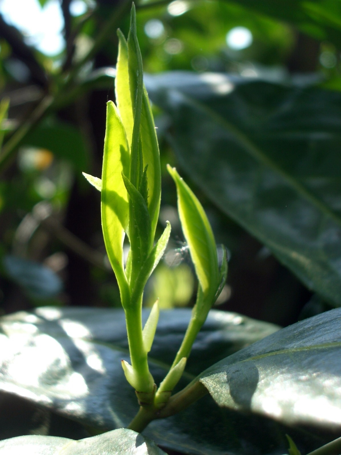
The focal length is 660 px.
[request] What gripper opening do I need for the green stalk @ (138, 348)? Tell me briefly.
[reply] Approximately 0.4 cm.
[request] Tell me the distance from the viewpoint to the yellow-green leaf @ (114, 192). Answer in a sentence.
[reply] The yellow-green leaf @ (114, 192) sits about 17.6 cm away.
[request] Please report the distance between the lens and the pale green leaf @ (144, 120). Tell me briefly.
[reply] Somewhere near 17.4 cm.
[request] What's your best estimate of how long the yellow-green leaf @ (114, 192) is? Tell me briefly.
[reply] Best guess, 5.1 cm.
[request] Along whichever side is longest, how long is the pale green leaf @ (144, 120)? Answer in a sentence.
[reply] It's about 5.6 cm long.
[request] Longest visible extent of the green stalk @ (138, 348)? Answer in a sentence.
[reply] That's around 2.4 cm.
